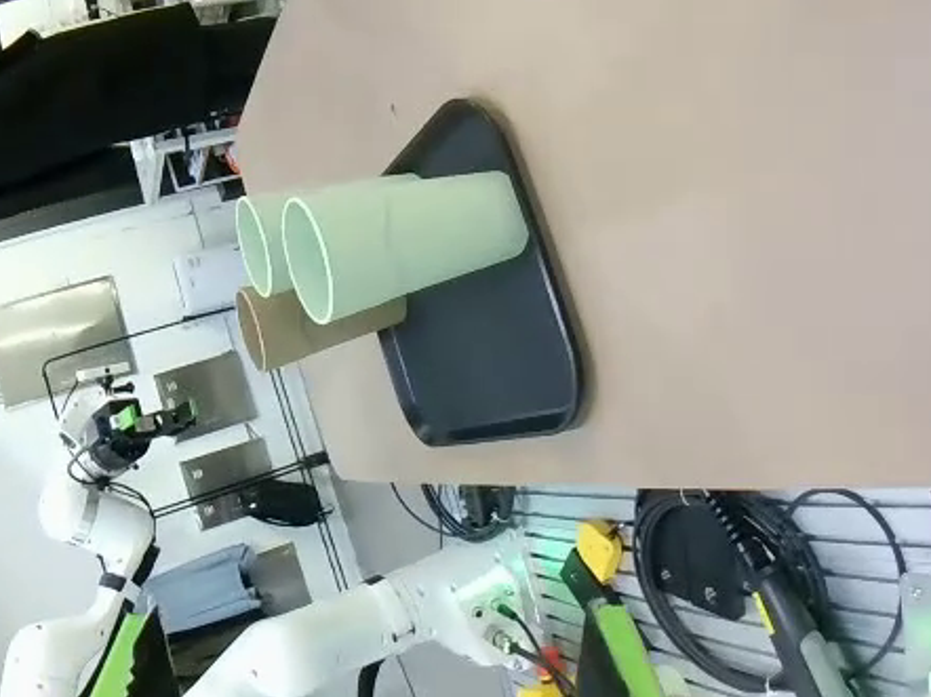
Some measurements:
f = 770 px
With respect to the mint cup at (378,241), where is the tan cup at (279,329) in depth from the camera: closer or farther? farther
Compared with 42 millimeters, is the mint cup at (378,241) narrower? Answer yes or no. no
right or left: to end up in the horizontal centre of the frame, which way does the tan cup at (279,329) move? right
